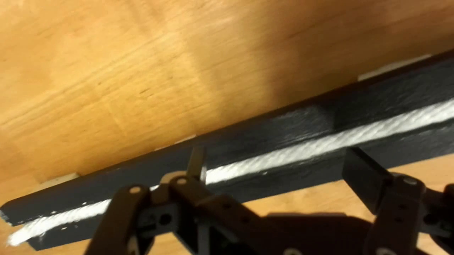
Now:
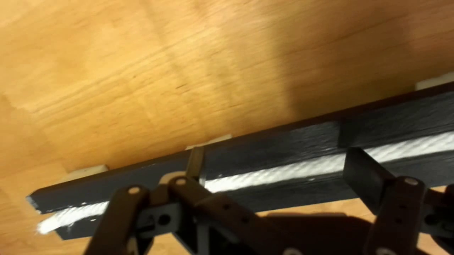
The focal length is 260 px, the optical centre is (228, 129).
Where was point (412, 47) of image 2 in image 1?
[352, 44]
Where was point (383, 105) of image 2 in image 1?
[323, 96]
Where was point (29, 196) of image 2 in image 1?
[0, 208]
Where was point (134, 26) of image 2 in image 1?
[96, 34]
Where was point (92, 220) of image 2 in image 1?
[63, 228]
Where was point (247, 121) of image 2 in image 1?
[210, 121]
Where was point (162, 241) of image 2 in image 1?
hidden
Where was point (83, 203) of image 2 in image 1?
[53, 212]
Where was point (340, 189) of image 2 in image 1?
[295, 179]
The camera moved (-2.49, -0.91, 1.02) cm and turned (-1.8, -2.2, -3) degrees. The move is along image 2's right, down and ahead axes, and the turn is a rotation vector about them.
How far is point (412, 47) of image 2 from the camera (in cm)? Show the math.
In image 1: (352, 44)
Lens distortion: small
With the camera's turn undone = (352, 44) rotated by (1.8, 2.2, 3) degrees = (371, 40)
Disparity in x = 371 - 412 = -41 px
Pixels from centre = 371 - 228 = 143 px
Depth = (focal length * move right - pixels from centre * move ahead) / disparity = (260 * (-2.49) - 143 * 1.02) / (-41) = (-647.4 - 145.86) / (-41) = -793.26 / (-41) = 19.3 cm
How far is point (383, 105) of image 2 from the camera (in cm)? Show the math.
In image 1: (323, 96)
Lens distortion: small
With the camera's turn undone = (323, 96) rotated by (1.8, 2.2, 3) degrees = (337, 92)
Disparity in x = 337 - 383 = -46 px
Pixels from centre = 337 - 228 = 109 px
Depth = (focal length * move right - pixels from centre * move ahead) / disparity = (260 * (-2.49) - 109 * 1.02) / (-46) = (-647.4 - 111.18) / (-46) = -758.58 / (-46) = 16.5 cm
